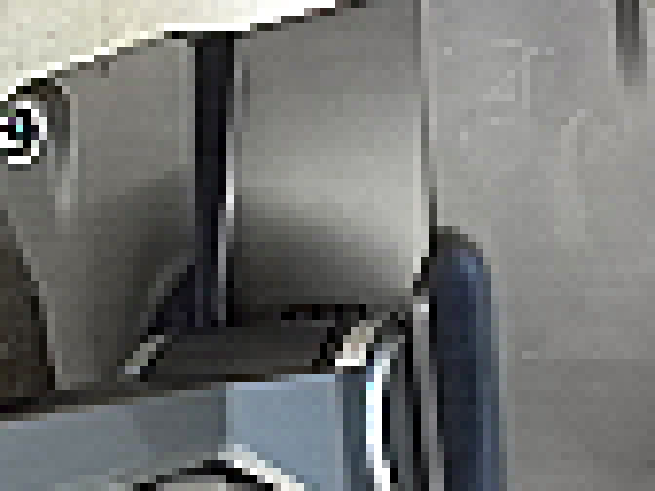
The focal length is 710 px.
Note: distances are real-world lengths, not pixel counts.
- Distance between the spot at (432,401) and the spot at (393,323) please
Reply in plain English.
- They're about 4.9 centimeters apart.
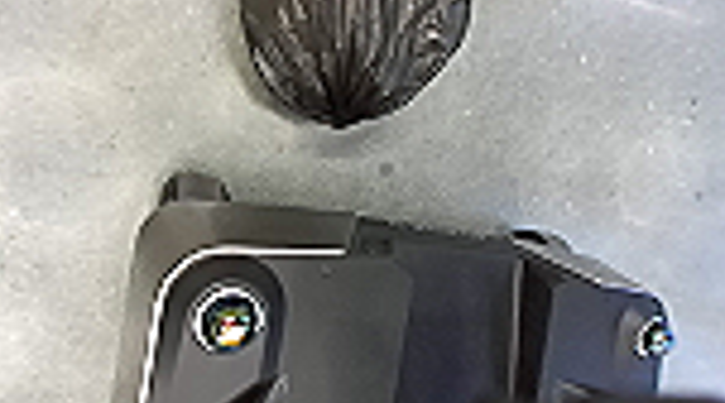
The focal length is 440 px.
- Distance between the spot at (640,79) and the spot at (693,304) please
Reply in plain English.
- They're about 65.9 centimeters apart.
